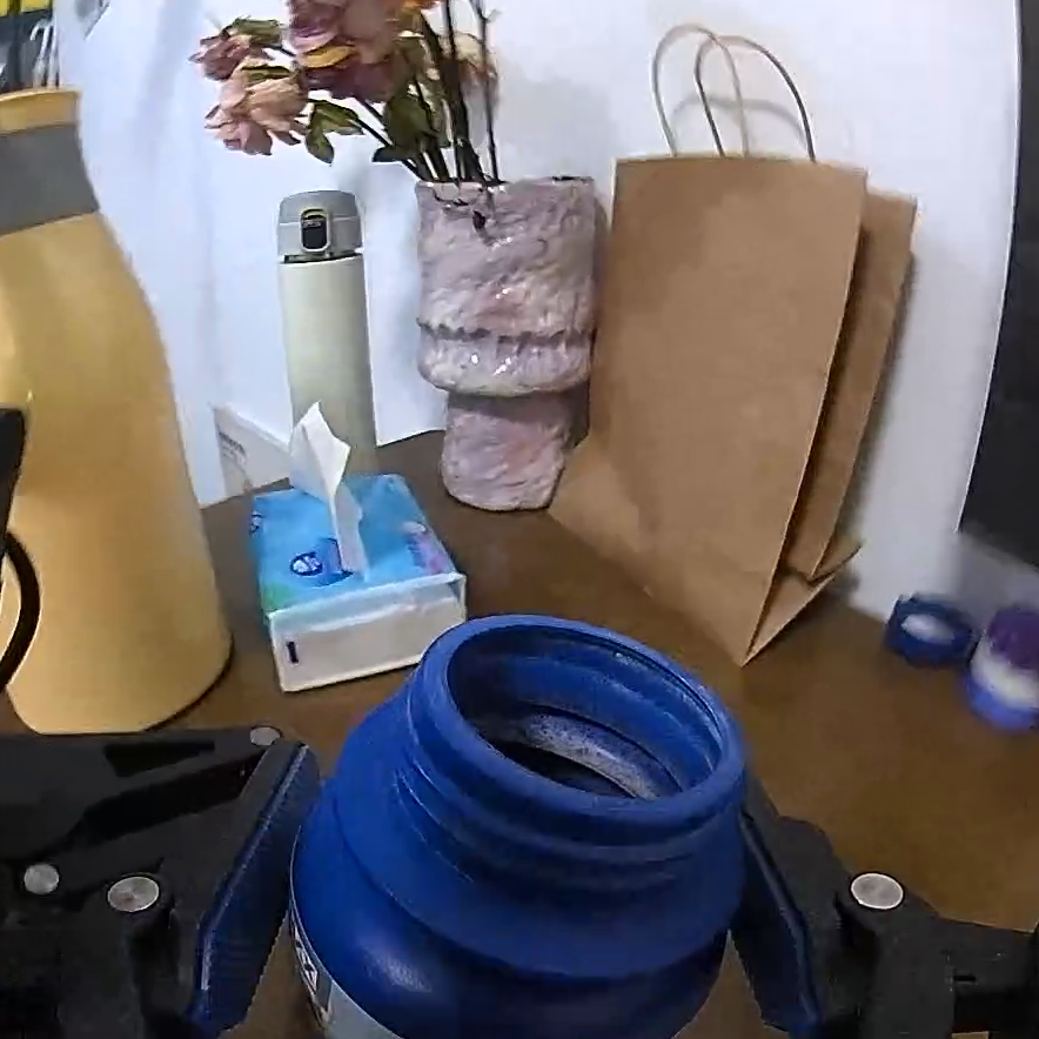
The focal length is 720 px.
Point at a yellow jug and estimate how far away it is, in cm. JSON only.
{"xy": [15, 295], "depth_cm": 22.5}
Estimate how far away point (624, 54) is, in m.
0.40
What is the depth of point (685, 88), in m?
0.38
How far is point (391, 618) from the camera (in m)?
0.36
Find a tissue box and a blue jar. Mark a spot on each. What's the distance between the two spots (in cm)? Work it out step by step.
Tissue box: at (335, 624), depth: about 34.8 cm
Blue jar: at (517, 863), depth: about 7.3 cm
Difference across the image: about 8.5 cm
Depth difference = 34.8 - 7.3 = 27.5 cm
Total distance = sqrt(difference across the image^2 + depth difference^2) = sqrt(8.5^2 + 27.5^2) = 28.8 cm
